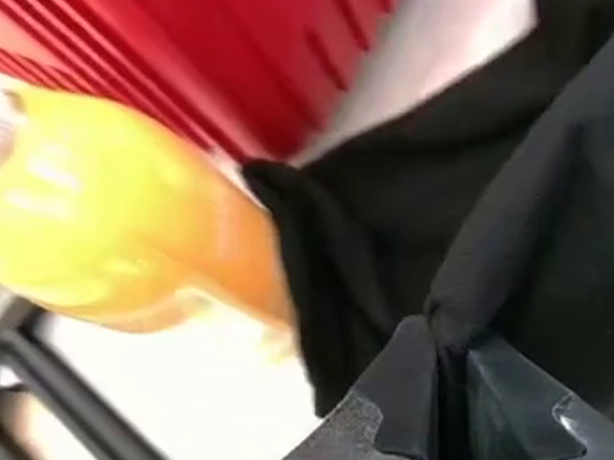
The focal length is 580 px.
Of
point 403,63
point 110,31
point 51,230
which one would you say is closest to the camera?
point 51,230

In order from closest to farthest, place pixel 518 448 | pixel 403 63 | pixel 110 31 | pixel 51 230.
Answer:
pixel 518 448 → pixel 51 230 → pixel 110 31 → pixel 403 63

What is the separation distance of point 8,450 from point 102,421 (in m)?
0.076

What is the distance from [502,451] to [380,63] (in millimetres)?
369

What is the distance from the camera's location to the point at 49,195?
20.1cm

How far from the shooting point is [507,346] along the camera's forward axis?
0.088 m

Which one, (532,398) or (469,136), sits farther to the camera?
(469,136)

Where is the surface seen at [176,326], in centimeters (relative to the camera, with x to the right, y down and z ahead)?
(-5.4, 4.1, 25.6)

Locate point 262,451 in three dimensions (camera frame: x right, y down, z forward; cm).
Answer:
(-2.4, 12.4, 32.6)

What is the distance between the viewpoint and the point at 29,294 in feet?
0.703

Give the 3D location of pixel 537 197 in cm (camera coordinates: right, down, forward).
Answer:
(4.4, -0.6, 10.6)

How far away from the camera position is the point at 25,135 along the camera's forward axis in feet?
0.660

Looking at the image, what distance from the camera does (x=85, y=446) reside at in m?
0.371

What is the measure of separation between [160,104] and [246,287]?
0.473ft

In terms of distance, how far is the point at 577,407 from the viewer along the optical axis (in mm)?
66

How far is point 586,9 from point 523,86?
4.9cm

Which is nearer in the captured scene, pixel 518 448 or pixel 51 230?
pixel 518 448

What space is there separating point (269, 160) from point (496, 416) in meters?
0.287

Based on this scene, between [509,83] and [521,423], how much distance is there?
28.8cm

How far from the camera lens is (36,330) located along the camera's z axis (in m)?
0.435

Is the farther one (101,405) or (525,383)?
(101,405)

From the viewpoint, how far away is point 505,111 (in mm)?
311

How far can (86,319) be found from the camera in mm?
229
